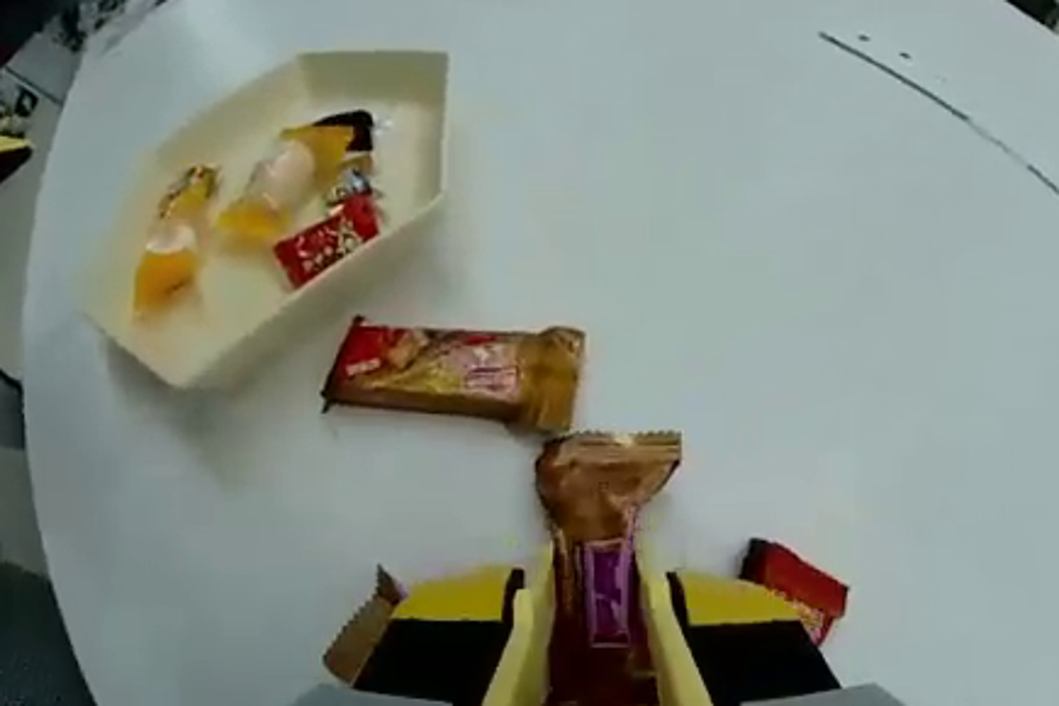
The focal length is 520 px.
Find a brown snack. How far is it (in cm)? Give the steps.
Pixel: (514, 378)
Edge pixels: (448, 412), (458, 330)
Span in pixels = sqrt((458 - 448)**2 + (412 - 330)**2) = 83 px
Real span ~ 2.6 cm
Depth = focal length * real span / span in pixels = 520 * 2.6 / 83 = 16.3 cm
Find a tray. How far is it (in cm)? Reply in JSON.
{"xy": [200, 342], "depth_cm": 17.3}
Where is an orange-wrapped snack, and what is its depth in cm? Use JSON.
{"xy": [303, 159], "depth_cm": 19.4}
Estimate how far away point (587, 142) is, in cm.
23.1
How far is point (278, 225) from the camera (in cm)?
19.2
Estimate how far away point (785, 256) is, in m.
0.196
